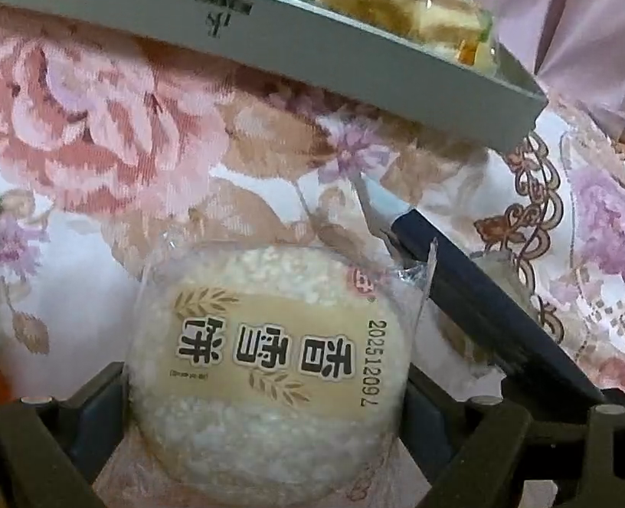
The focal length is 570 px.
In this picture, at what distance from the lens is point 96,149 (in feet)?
0.852

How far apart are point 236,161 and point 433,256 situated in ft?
0.395

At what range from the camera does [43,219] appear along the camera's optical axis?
0.229 m

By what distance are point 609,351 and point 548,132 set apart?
0.147 meters

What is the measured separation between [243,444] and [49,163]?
0.186 metres

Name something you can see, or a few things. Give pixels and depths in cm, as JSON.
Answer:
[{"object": "round rice cake", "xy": [268, 373], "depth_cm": 12.7}, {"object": "floral sheet", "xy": [73, 116], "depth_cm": 25.5}, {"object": "grey tray", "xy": [180, 17], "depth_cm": 21.7}]

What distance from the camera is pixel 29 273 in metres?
0.211

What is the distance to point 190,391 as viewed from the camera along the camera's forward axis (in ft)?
0.417

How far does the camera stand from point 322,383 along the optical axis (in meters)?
0.126

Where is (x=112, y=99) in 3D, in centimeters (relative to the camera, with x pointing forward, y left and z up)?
(25.8, 9.6, 7.5)

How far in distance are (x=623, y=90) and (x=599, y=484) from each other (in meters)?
0.799

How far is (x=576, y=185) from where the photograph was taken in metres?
0.331

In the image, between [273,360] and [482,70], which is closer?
[273,360]

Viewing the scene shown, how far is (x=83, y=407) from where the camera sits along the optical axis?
0.361ft

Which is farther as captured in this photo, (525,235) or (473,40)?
(525,235)

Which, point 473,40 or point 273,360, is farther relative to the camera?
point 473,40

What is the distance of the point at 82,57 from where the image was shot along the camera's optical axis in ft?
0.808

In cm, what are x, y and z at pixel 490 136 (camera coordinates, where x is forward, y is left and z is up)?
(27.3, -9.0, 5.8)
